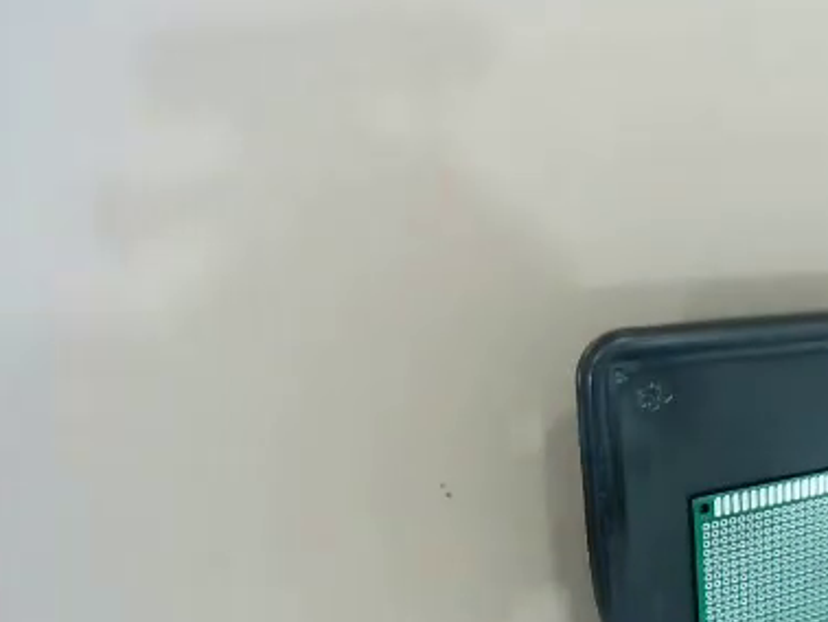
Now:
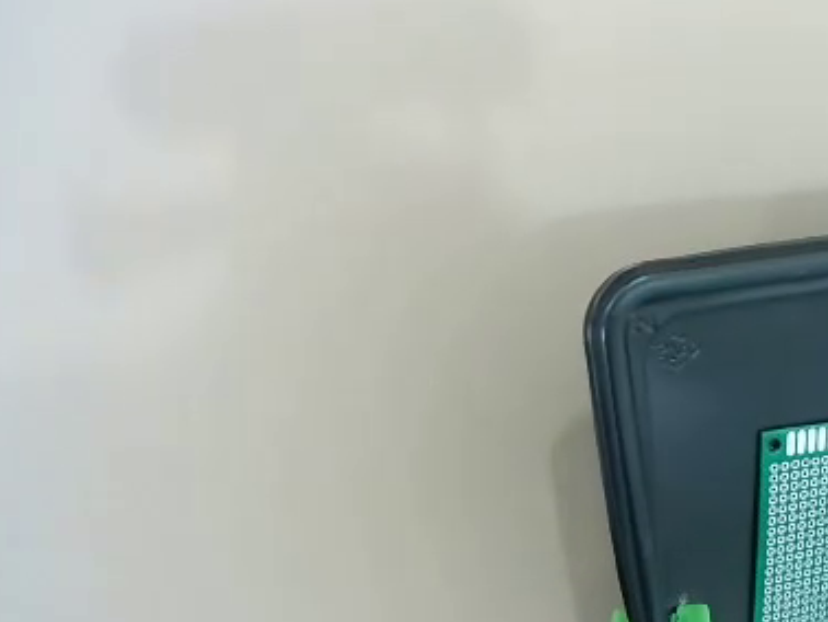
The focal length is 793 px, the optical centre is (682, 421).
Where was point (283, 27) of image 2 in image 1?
[58, 203]
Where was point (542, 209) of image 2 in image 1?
[257, 369]
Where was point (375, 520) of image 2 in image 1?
[138, 612]
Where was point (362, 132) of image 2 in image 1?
[116, 298]
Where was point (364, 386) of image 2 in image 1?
[124, 506]
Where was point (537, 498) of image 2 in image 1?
[264, 608]
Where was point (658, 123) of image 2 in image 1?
[358, 294]
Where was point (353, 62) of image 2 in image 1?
[109, 236]
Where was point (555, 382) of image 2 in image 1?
[273, 515]
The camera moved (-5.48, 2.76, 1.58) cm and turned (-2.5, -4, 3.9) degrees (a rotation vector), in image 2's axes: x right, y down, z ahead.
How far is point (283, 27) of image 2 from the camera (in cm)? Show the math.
In image 1: (58, 203)
Lens distortion: too large to triangulate
Depth ≈ 11.8 cm
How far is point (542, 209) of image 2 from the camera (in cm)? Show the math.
In image 1: (257, 369)
Lens distortion: too large to triangulate
Depth ≈ 14.3 cm
